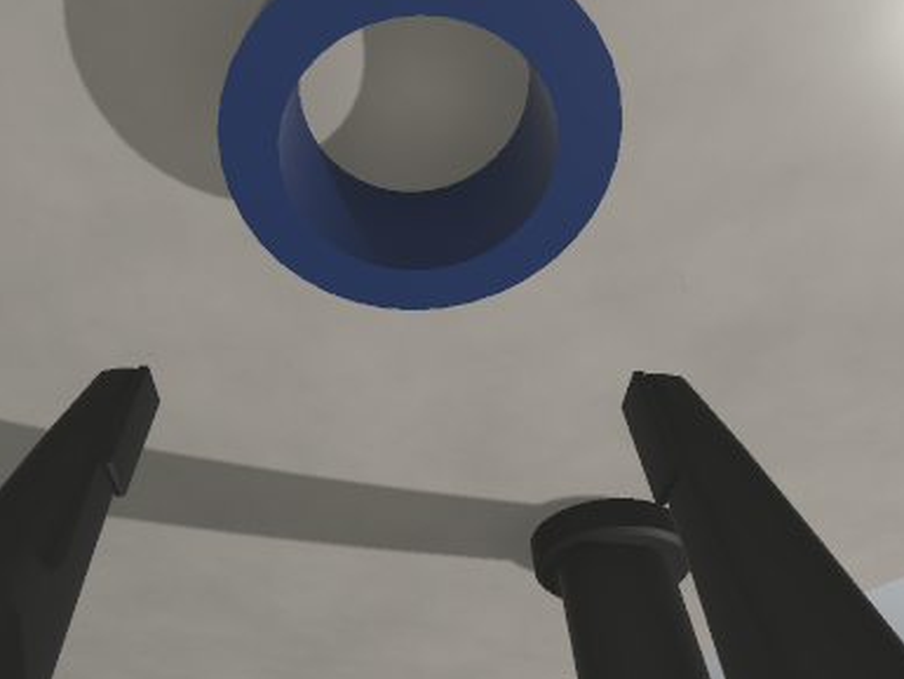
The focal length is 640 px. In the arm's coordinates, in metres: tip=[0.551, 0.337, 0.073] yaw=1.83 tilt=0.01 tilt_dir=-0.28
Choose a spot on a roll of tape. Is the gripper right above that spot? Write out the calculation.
Roll of tape: at (456, 219)
Where the gripper would land: (392, 85)
Error right in the picture ≈ 0.022 m
Error up in the picture ≈ -0.037 m
Picture right, in the arm's axes = (cos(yaw), sin(yaw)) = (cos(1.83), sin(1.83)) = (-0.256, 0.967)
Picture up, in the arm's axes = (-sin(yaw), cos(yaw)) = (-0.967, -0.256)
Move = error right × picture right + error up × picture up = 0.022 × (-0.256, 0.967) + (-0.037) × (-0.967, -0.256) = (0.030, 0.031) m
Target = tip + move = (0.551, 0.337) + (0.030, 0.031) = (0.581, 0.368) m
Length of the move = √(0.030² + 0.031²) = 0.043 m
Lined up (within 0.02 m)? 0.043 ≥ 0.02, so no
